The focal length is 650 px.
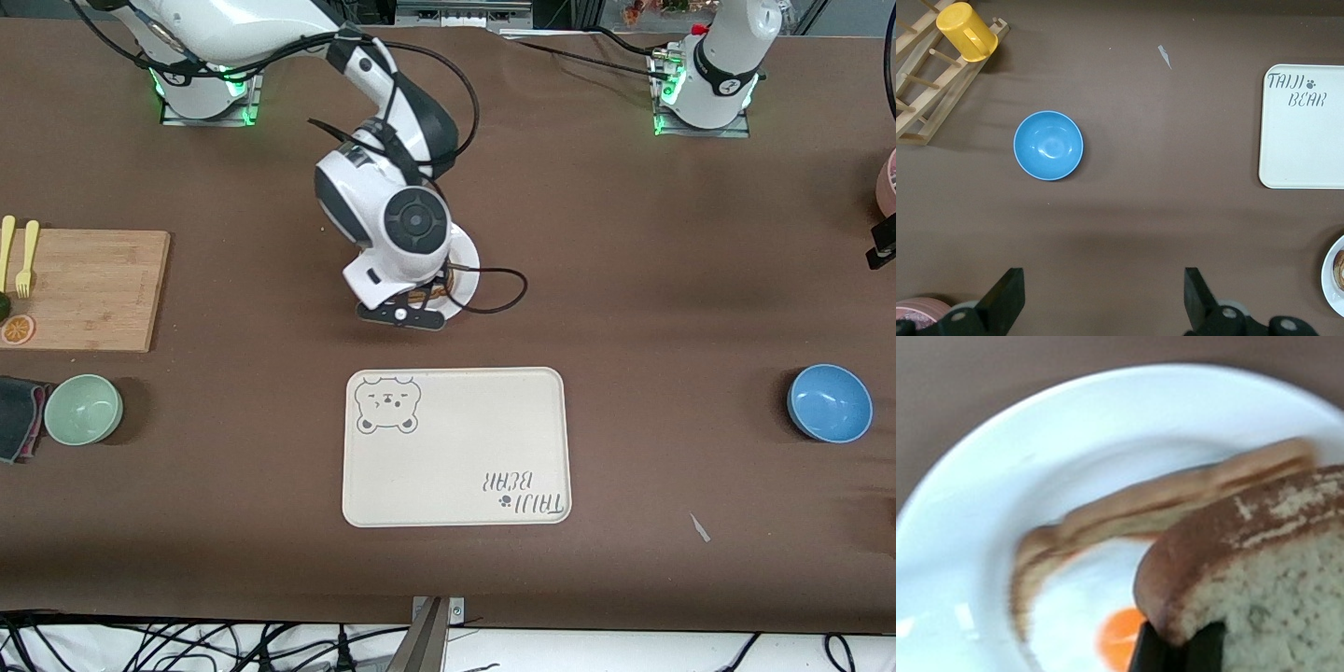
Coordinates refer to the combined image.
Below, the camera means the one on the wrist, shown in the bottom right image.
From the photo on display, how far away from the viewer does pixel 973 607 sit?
28.6cm

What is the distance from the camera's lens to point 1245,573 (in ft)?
0.493

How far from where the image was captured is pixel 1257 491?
6.30 inches

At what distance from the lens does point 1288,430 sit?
0.241 metres

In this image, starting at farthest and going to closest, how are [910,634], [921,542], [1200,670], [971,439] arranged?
[910,634] > [921,542] > [971,439] > [1200,670]

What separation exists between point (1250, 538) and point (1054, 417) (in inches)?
4.40

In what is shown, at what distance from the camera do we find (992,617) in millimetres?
292

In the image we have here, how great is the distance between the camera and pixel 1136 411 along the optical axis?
0.792ft

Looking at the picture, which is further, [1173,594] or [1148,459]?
[1148,459]

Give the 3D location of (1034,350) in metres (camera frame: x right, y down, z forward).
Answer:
(-0.033, -0.060, 0.257)

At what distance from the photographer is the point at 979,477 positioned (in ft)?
0.818

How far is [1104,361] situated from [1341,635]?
14.5 centimetres

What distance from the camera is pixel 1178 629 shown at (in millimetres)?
153

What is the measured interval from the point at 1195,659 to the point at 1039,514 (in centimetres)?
14.2

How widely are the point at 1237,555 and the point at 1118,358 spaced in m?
0.133

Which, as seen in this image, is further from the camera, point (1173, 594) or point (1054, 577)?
point (1054, 577)

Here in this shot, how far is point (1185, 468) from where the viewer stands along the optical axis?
0.861 feet

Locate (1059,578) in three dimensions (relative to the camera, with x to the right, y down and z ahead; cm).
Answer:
(-2.4, 3.0, 28.4)

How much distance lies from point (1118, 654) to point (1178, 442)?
10.4 centimetres

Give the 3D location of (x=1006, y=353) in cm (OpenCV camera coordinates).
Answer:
(-4.4, -5.9, 25.8)

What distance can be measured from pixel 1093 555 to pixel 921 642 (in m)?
0.075

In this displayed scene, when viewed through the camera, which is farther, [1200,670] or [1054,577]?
[1054,577]

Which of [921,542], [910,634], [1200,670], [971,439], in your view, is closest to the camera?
[1200,670]
